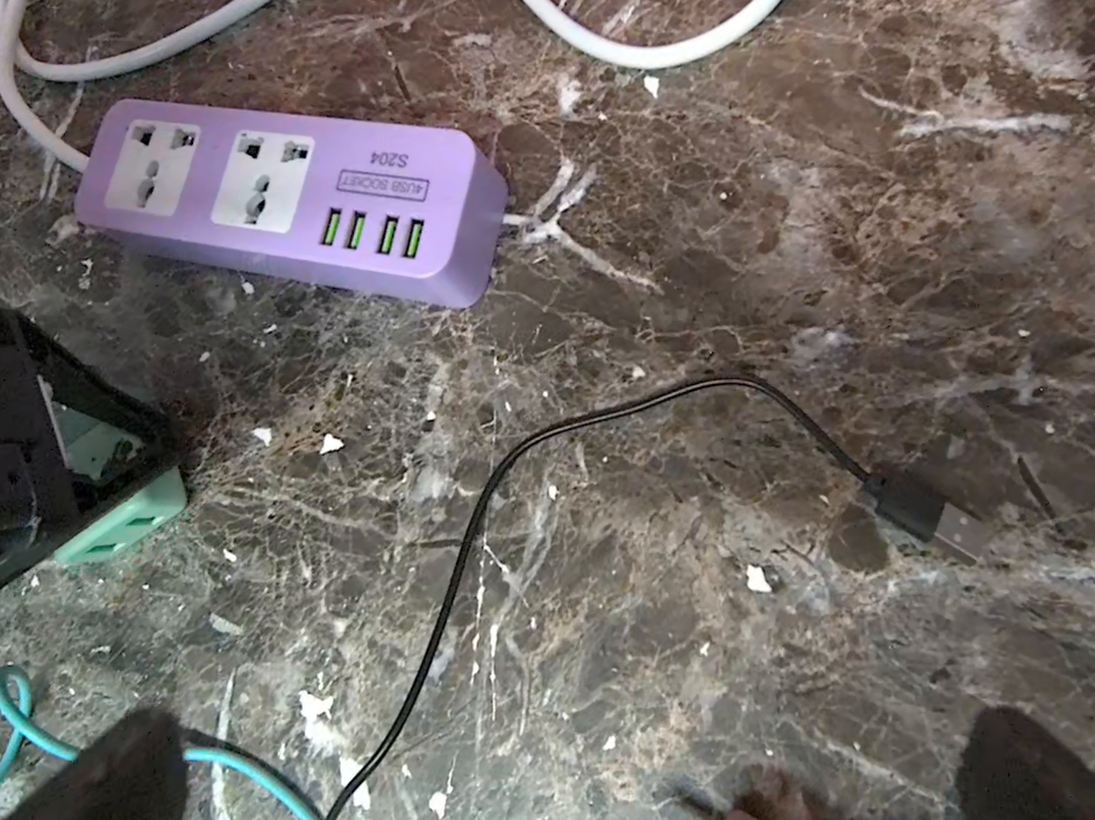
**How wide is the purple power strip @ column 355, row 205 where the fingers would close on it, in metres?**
0.05 metres

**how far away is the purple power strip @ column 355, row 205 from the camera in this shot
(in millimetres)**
261 millimetres

